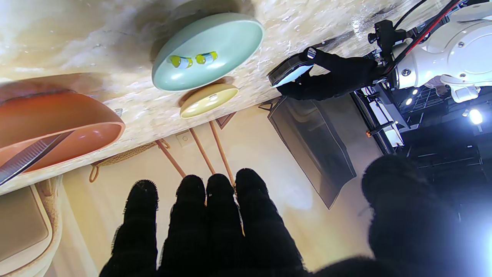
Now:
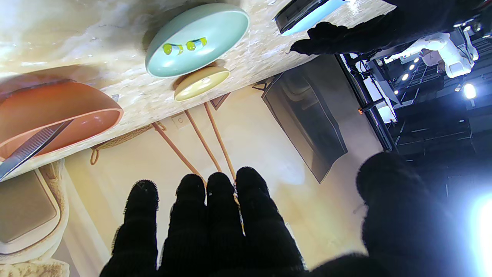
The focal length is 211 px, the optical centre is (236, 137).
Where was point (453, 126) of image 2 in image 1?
[461, 152]
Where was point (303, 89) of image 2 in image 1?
[310, 111]
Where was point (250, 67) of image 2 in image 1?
[258, 86]
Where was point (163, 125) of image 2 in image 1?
[167, 143]
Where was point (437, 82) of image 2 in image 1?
[442, 107]
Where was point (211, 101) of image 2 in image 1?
[217, 120]
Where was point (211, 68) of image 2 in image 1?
[220, 85]
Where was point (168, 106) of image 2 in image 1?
[173, 123]
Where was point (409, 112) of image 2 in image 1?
[416, 137]
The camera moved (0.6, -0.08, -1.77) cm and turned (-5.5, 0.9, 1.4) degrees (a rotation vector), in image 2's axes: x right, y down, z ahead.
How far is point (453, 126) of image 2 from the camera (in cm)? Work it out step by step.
Match in image 1: (461, 152)
Lens distortion: small
Without the rotation = (461, 152) rotated by (5.5, -0.9, -1.4) degrees = (454, 126)
Parallax in x = 454 - 453 = 1 px, too small to triangulate
Depth by eye: about 319.0 cm
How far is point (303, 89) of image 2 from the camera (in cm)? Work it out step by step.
Match in image 1: (310, 111)
Lens distortion: small
Without the rotation = (310, 111) rotated by (5.5, -0.9, -1.4) degrees = (307, 89)
Parallax in x = 307 - 303 = 4 px, too small to triangulate
Depth by eye: about 94.3 cm
